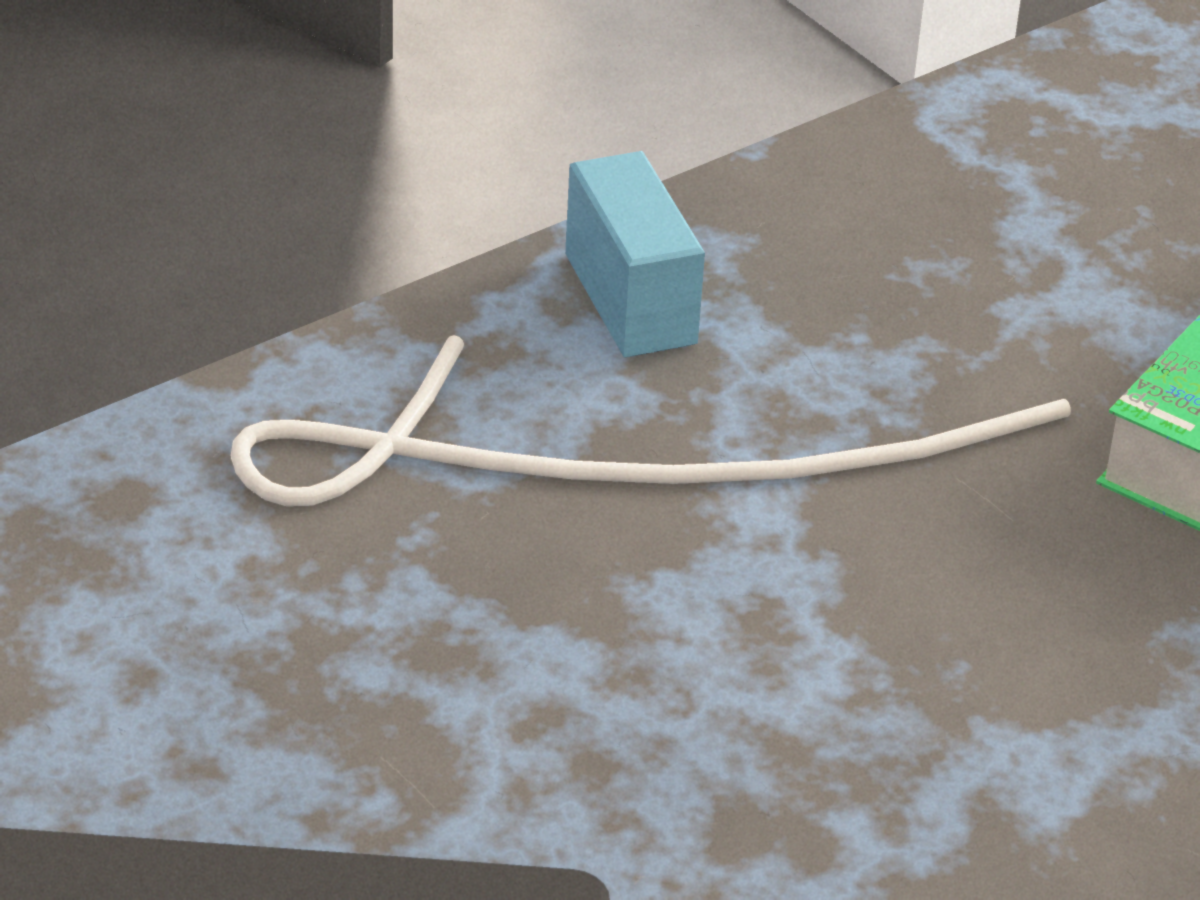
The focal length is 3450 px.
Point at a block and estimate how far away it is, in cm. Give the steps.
Location: (634, 253)
Edge pixels: (583, 161), (686, 345)
Apparent size = √((686 − 583)² + (345 − 161)²) = 211 px
Physical size ≈ 5.8 cm
Distance from the camera = focal length × physical size / apparent size = 3450 × 5.8 / 211 = 94.8 cm
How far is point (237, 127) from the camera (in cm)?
236.1
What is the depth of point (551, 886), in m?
0.77
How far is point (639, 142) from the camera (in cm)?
236.9
